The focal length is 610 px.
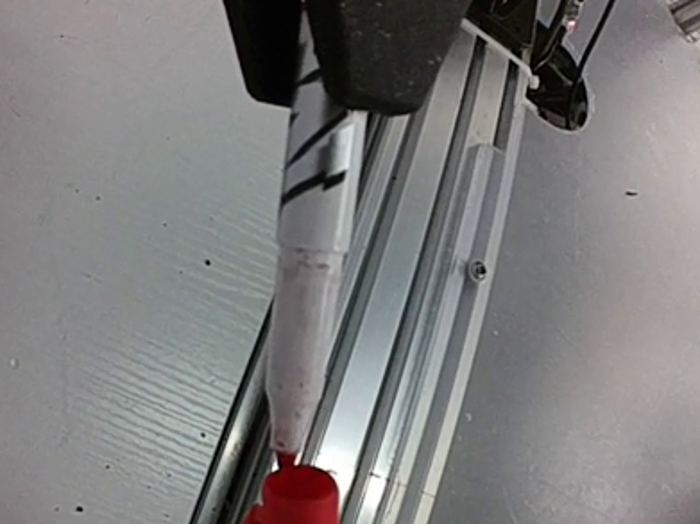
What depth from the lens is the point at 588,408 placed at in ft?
1.180

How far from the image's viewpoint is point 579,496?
33.9 centimetres

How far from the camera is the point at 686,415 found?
421 mm

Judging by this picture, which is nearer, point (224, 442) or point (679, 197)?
point (224, 442)

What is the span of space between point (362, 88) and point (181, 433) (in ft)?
0.690

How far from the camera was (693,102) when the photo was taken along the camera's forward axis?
0.555 meters

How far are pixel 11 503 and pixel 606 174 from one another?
16.79 inches

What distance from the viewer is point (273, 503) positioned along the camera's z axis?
0.078 meters

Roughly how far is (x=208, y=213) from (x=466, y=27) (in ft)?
0.744

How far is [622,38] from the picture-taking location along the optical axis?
50.3 cm

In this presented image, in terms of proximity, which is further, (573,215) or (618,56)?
(618,56)

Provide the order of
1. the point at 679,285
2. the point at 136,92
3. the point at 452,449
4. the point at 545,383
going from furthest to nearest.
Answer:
the point at 679,285
the point at 545,383
the point at 452,449
the point at 136,92

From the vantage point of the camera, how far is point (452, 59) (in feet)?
1.212

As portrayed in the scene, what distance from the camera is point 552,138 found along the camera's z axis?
402mm

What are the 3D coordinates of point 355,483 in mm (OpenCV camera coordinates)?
(3, 101, 266)

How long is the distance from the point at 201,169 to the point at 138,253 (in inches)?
2.03

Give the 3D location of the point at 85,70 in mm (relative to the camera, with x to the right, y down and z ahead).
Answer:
(-123, -92, 259)

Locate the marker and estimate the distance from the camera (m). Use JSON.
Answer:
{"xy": [315, 253], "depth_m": 0.077}
